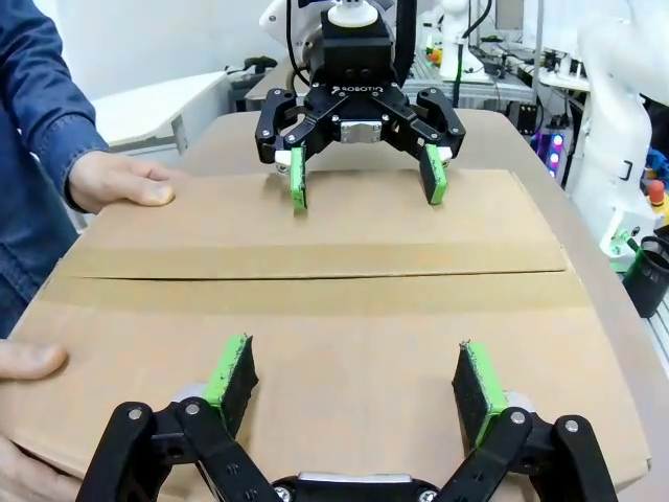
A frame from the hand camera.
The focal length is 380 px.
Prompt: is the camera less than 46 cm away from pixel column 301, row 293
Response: yes

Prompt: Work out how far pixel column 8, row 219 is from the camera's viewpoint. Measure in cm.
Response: The camera is 32.5 cm from pixel column 8, row 219.

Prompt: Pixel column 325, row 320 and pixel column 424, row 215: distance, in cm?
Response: Best guess: 10.2 cm.

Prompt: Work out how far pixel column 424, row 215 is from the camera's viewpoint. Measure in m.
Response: The camera is 0.233 m from pixel column 424, row 215.

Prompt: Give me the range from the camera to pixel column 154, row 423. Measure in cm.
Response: That's 9.3 cm.

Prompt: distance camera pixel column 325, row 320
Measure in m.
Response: Maybe 0.172 m.

